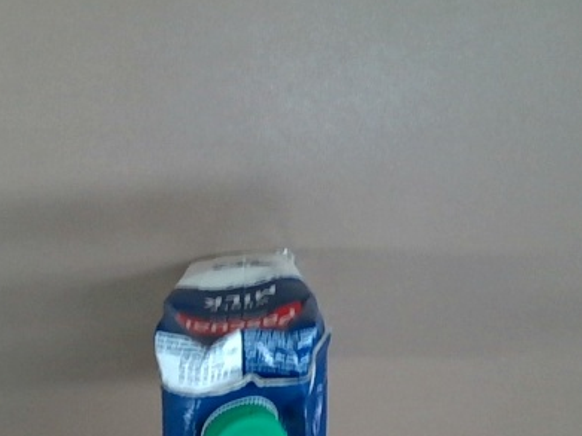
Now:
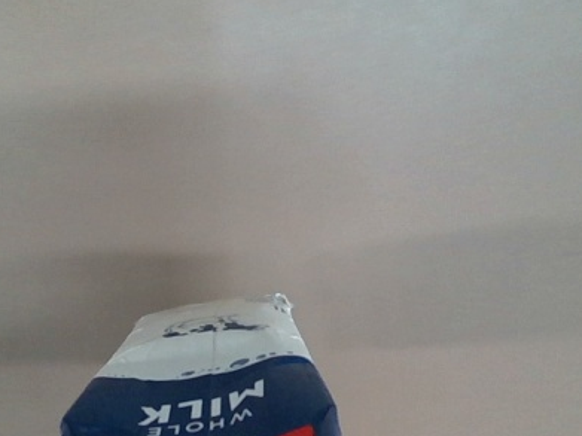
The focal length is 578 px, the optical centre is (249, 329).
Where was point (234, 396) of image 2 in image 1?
moved
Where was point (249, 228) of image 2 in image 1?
[19, 300]
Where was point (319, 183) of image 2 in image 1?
[81, 257]
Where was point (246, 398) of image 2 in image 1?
moved
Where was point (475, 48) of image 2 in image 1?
[208, 131]
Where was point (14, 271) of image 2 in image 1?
out of view
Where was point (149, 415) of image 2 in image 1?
moved
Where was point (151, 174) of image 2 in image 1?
out of view
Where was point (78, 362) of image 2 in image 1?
out of view
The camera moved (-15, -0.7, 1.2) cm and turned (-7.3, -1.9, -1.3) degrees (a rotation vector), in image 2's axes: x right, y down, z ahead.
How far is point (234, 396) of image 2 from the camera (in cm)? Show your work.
Match in image 1: it moved, so can't triangulate
Estimated depth ≈ 16.0 cm
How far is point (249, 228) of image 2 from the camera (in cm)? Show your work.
Match in image 1: (19, 300)
Lens distortion: small
Without the rotation = (19, 300) rotated by (7.3, 1.9, 1.3) degrees = (39, 221)
Shift in x = 39 - 249 = -210 px
Pixels from centre = 39 - 249 = -210 px
Depth = (focal length * move right - pixels from centre * move ahead) / shift = (578 * (-15) - (-210) * 1.2) / (-210) = (-8670 - (-252)) / (-210) = -8418 / (-210) = 40.1 cm
